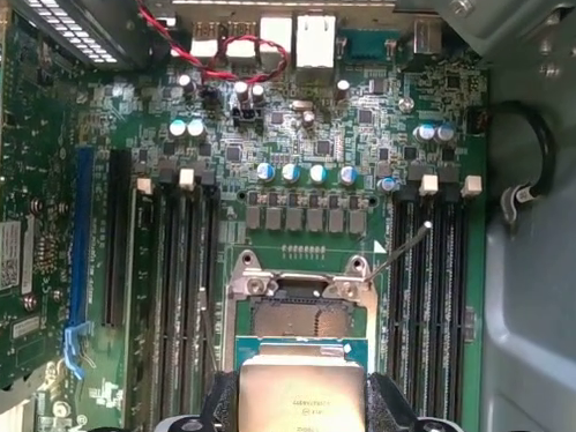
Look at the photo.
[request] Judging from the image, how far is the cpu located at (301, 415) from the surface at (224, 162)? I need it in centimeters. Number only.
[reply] 13.7
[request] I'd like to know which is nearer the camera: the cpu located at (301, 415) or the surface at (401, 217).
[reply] cpu located at (301, 415)
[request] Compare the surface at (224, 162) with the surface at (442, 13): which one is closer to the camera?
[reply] surface at (442, 13)
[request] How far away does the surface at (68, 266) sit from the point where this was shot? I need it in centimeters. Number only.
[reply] 21.7
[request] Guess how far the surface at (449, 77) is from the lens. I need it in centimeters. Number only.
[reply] 23.6
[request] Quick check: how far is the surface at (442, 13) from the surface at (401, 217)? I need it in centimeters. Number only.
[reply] 9.5
